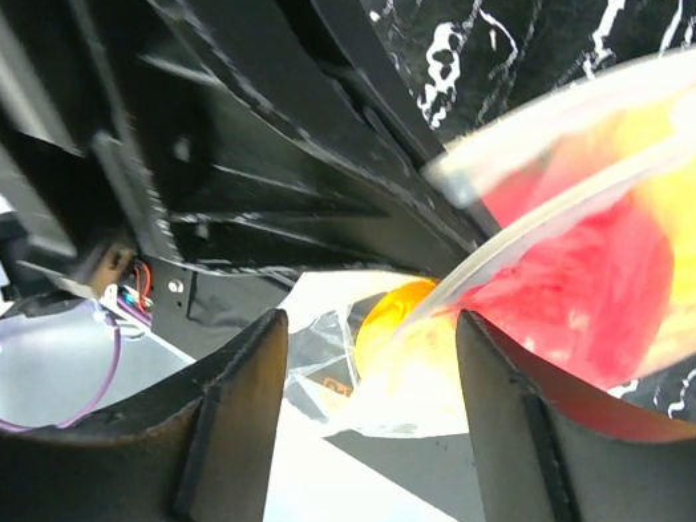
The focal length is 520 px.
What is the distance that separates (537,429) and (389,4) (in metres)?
0.353

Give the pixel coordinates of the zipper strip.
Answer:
[563,201]

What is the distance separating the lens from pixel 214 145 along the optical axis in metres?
0.113

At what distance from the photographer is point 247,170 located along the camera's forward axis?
0.116 m

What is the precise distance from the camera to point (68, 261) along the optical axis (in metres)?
0.113

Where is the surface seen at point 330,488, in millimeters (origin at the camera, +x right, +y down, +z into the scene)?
(-16, 213, 489)

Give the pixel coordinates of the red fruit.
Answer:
(585,275)

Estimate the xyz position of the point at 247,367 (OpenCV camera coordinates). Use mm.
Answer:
(-20, 21, 106)

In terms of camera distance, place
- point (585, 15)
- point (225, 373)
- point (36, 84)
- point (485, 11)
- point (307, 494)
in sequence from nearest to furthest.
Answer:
point (36, 84) → point (225, 373) → point (585, 15) → point (485, 11) → point (307, 494)

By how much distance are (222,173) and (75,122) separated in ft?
0.124

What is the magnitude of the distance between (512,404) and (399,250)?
49 millimetres

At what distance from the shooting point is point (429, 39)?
14.00 inches

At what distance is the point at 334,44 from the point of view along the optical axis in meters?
0.095

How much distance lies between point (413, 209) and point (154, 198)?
0.053m

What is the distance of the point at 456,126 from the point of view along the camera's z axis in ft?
1.179

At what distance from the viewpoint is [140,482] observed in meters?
0.060

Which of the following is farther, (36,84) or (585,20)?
(585,20)

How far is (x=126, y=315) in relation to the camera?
58.6cm

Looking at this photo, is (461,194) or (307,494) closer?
(461,194)
